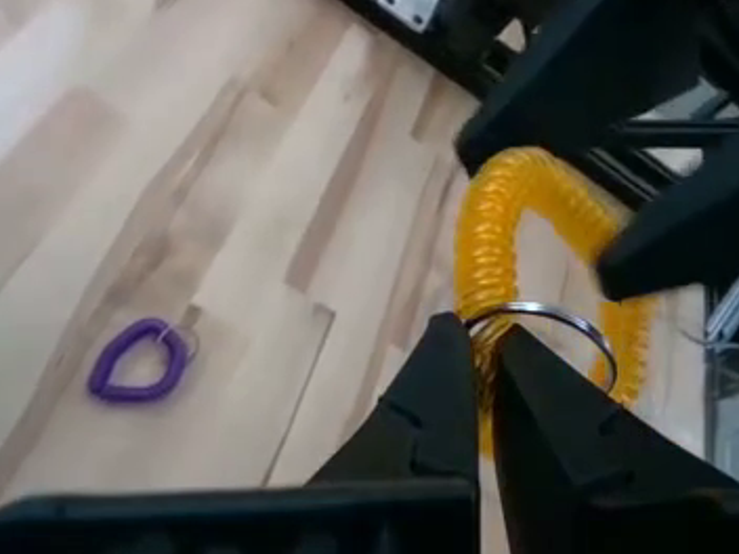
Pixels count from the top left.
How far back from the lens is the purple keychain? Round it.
39cm.
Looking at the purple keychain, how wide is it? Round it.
5cm.
